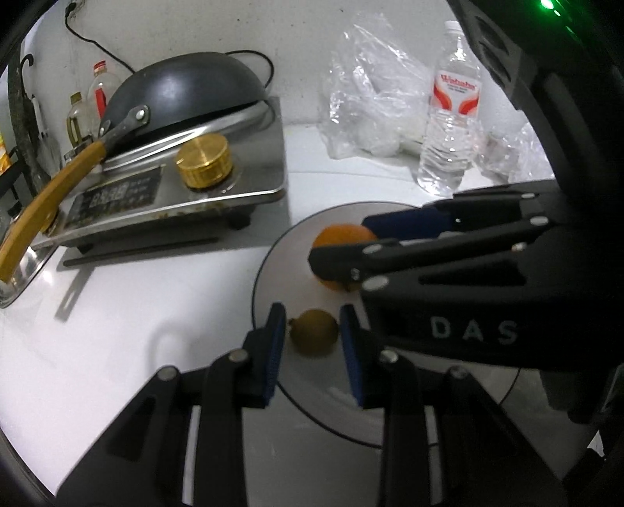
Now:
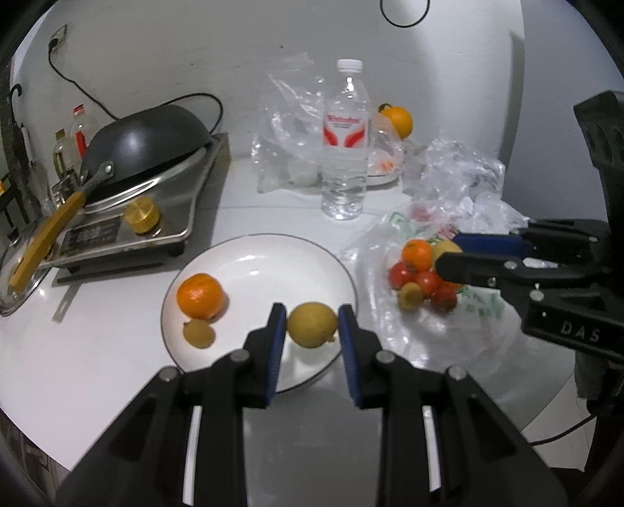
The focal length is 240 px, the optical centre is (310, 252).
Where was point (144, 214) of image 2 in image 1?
[209, 158]
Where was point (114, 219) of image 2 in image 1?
[150, 172]
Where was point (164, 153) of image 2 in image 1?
[218, 99]
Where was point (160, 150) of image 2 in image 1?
[212, 95]
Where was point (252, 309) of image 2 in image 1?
hidden
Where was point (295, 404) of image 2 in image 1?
hidden
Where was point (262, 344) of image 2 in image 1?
on the gripper
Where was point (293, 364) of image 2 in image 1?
hidden
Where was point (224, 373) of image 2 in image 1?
on the gripper
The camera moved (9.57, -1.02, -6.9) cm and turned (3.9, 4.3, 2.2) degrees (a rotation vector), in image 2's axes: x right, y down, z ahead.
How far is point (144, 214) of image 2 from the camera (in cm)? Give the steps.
Same point in image 1: (209, 158)
Lens distortion: too large to triangulate
Estimated depth ≈ 20.3 cm
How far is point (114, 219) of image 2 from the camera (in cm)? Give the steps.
Same point in image 1: (150, 172)
Lens distortion: too large to triangulate
Estimated depth ≈ 22.6 cm
